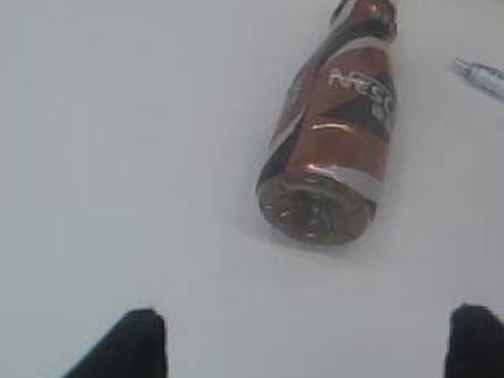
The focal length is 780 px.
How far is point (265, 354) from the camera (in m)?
0.360
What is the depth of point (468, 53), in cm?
47.1
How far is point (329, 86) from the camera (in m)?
0.381
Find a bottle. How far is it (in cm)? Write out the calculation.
Location: (330, 128)
Endpoints: (285, 98), (391, 131)
Size in pixels = √((391 − 285)² + (131 − 98)²) = 111 px
True size ≈ 5.5 cm
Depth = focal length × true size / size in pixels = 780 × 5.5 / 111 = 38.6 cm
